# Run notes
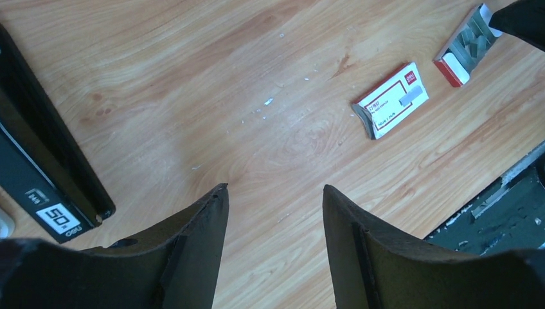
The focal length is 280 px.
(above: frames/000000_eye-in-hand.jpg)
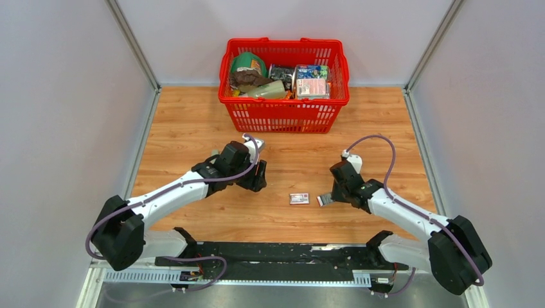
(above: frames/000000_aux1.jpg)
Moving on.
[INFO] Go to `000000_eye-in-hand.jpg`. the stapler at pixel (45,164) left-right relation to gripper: left
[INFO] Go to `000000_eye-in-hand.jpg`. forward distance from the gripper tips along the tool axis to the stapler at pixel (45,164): 1.6 cm
